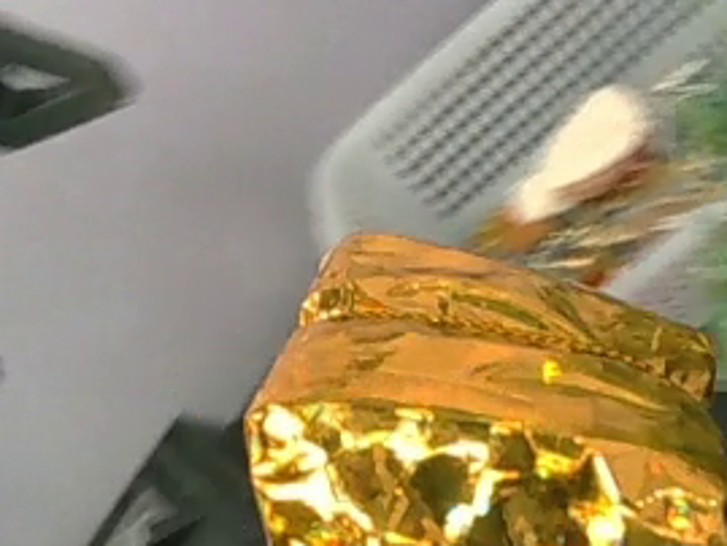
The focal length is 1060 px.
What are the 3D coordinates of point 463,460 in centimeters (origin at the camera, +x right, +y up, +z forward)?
(0.7, -1.2, 6.9)

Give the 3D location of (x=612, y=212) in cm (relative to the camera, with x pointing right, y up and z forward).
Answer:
(15.0, 3.7, 62.6)

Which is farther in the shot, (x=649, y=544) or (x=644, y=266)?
(x=644, y=266)

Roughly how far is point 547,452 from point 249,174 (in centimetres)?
76.5

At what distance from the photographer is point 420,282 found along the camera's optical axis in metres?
0.09

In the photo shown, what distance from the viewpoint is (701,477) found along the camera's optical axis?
0.07 metres

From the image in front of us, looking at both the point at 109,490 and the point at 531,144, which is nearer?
the point at 531,144

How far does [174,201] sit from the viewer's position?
793 millimetres

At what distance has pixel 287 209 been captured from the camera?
84.8cm

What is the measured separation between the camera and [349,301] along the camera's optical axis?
0.09 meters

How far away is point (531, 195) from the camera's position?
67.9 centimetres

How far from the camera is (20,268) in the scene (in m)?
0.74

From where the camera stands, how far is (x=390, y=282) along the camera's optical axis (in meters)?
0.09

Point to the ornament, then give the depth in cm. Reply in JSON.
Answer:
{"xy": [501, 487], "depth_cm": 6.9}

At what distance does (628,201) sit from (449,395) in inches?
22.52

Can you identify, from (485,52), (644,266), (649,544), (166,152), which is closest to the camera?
(649,544)

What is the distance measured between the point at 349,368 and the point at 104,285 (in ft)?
2.38

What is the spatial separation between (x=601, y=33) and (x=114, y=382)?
0.43 m
